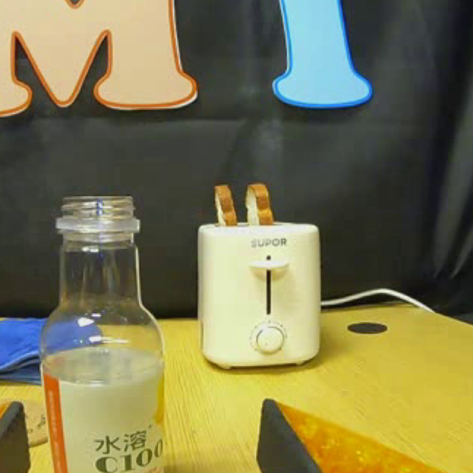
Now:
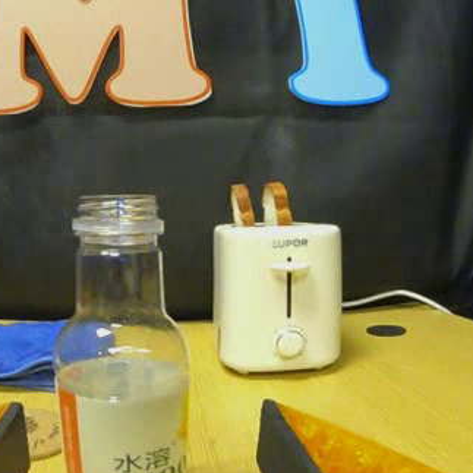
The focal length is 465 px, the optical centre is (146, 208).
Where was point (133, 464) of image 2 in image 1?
[112, 446]
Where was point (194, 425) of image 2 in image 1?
[171, 412]
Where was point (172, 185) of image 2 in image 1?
[158, 186]
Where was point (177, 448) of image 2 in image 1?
[154, 432]
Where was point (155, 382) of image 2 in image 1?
[134, 370]
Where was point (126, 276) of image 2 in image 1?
[105, 271]
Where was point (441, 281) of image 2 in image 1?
[423, 280]
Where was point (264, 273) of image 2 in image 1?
[245, 271]
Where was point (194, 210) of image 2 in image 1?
[180, 210]
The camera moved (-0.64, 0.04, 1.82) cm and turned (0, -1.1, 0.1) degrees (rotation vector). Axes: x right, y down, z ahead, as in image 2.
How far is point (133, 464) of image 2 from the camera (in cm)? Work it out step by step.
In image 1: (112, 446)
Lens distortion: too large to triangulate
Estimated depth ≈ 18.0 cm
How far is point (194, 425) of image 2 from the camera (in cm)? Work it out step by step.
In image 1: (171, 412)
Lens distortion: too large to triangulate
Estimated depth ≈ 34.4 cm
